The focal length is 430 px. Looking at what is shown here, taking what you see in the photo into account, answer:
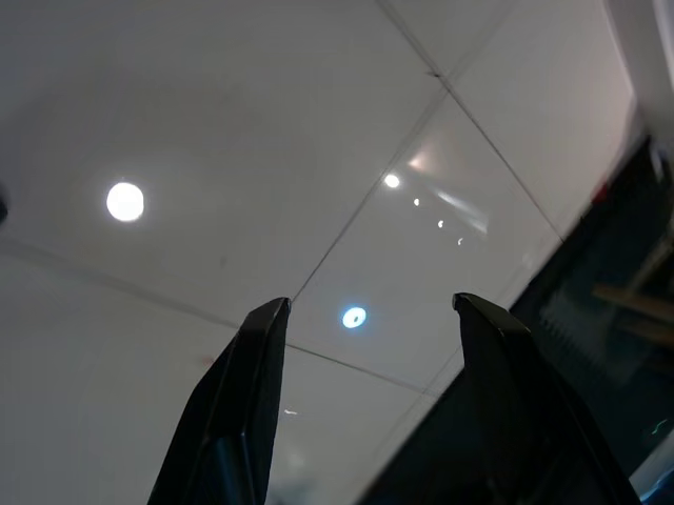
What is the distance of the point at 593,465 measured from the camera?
0.067m

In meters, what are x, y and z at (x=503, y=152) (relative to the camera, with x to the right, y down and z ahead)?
(0.385, -0.221, 0.992)

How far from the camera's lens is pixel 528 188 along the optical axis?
1095 mm

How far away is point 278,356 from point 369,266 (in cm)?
82.1

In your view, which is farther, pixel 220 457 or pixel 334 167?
pixel 334 167

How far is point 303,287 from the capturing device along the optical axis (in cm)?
85.2

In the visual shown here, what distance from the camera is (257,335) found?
0.090m

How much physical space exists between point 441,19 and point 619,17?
17.36 inches

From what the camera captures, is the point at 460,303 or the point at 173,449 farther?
the point at 460,303

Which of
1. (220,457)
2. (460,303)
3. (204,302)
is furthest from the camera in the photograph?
(204,302)

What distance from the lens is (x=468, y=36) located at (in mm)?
824

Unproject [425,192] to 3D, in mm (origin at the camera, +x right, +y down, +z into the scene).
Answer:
(188, -118, 918)

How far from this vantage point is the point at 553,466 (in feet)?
0.233

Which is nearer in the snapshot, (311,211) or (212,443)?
(212,443)

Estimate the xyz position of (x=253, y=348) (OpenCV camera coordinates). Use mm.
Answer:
(-17, 20, 86)

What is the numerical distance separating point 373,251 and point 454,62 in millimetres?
407

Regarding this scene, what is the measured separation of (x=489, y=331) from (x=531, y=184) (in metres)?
1.118

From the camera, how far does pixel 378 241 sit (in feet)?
2.963

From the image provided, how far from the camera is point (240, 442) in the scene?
68 mm

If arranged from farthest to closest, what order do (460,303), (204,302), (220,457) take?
1. (204,302)
2. (460,303)
3. (220,457)

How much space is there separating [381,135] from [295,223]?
0.237 meters

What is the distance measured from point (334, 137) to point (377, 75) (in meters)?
0.137

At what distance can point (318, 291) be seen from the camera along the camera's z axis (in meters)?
0.871
